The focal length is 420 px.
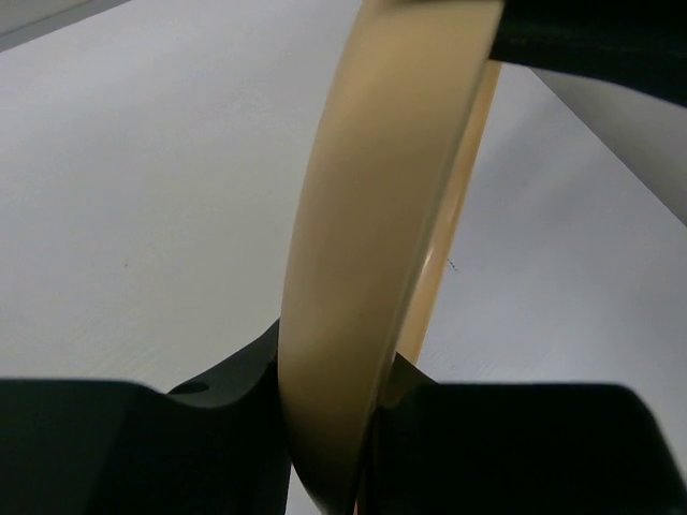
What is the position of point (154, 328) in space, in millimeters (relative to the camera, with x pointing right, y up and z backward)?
(-133, -47, -294)

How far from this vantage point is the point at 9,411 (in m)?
0.03

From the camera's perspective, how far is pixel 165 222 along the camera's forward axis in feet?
1.04

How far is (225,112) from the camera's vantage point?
358 millimetres

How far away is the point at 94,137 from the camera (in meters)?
0.33

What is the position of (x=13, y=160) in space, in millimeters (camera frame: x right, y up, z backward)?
(-246, 75, -311)

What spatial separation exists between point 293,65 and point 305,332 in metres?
0.37

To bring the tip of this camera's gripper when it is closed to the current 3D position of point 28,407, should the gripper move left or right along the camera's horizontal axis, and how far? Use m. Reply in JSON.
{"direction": "left", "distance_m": 0.019}

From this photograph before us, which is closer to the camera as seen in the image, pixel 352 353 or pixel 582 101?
pixel 352 353

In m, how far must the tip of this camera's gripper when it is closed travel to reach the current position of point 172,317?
0.19

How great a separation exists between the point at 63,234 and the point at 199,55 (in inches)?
7.55

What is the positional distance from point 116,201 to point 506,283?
0.32 metres

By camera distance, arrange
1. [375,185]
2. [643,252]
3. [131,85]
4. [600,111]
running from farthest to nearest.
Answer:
[600,111] → [643,252] → [131,85] → [375,185]

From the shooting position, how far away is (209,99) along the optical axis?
1.176 ft

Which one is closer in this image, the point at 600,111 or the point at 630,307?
the point at 630,307

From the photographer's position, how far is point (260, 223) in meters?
0.33

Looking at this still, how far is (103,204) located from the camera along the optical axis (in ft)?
1.03

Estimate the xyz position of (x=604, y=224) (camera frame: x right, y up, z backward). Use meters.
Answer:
(0.248, 0.035, -0.397)

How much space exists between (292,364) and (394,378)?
0.067 ft

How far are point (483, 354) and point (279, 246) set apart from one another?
18.2cm

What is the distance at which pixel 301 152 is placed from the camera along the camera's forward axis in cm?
35.9

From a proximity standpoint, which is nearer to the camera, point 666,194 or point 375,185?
point 375,185

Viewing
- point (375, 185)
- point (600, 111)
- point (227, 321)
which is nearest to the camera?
point (375, 185)

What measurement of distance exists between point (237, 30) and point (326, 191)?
15.35 inches

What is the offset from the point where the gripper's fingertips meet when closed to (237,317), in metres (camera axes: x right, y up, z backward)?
(-0.071, -0.024, -0.158)

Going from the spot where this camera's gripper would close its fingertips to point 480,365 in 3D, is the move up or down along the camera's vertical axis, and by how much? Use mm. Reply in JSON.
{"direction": "down", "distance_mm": 65}

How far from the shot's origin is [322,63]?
0.39 metres
